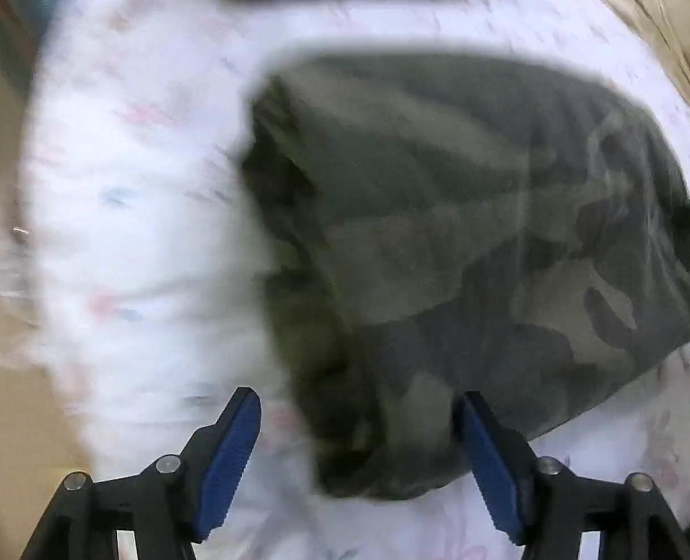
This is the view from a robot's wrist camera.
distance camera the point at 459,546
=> About 14.4 centimeters
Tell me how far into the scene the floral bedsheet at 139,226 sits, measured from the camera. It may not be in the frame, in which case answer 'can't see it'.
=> About 16.8 centimeters
